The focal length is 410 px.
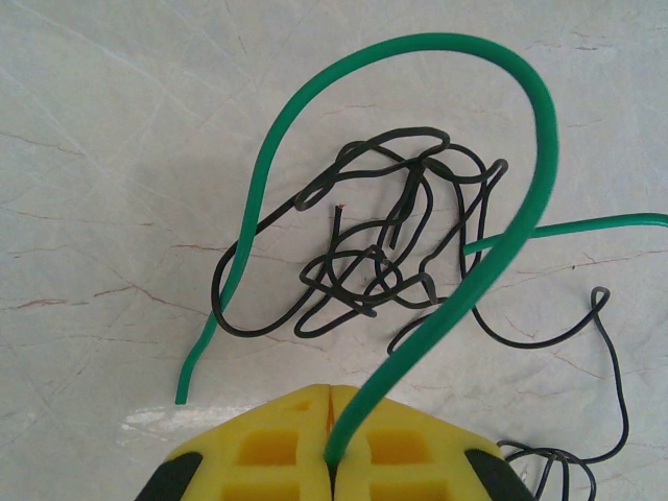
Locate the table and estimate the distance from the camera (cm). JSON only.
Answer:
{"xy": [105, 157], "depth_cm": 10.5}

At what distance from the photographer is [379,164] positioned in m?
0.128

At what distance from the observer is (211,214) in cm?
11.5

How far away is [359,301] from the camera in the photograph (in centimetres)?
12.7

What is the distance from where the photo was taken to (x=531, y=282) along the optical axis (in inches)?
5.99

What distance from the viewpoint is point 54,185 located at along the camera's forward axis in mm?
103

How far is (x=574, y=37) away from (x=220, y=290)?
0.150 m

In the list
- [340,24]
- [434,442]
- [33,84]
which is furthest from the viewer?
[340,24]

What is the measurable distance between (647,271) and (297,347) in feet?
0.496

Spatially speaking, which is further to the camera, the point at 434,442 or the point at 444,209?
the point at 444,209

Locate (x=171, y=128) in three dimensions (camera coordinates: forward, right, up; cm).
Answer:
(10.9, -4.2, 3.3)

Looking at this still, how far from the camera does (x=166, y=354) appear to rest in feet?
0.380

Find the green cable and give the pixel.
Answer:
[546,146]

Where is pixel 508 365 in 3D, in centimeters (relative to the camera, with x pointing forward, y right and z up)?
(15.4, 6.8, -4.3)

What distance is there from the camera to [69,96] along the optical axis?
101 mm

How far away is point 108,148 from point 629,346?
0.208 metres

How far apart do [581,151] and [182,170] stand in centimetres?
14.1

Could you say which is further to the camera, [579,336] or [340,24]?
[579,336]

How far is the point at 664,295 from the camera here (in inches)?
6.89
